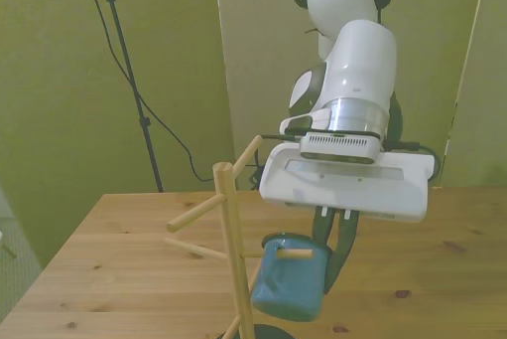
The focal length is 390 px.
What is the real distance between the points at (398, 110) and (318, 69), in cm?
14.6
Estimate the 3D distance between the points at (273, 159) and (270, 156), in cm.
0.5
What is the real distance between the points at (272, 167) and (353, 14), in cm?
33.0
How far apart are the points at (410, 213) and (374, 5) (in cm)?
40.2
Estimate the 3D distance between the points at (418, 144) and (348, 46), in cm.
15.0
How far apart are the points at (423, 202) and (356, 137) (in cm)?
10.6
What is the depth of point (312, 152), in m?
0.48
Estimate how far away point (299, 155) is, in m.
0.48
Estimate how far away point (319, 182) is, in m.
0.47
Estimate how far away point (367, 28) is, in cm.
48.3
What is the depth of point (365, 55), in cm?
47.0
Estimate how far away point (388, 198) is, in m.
0.44
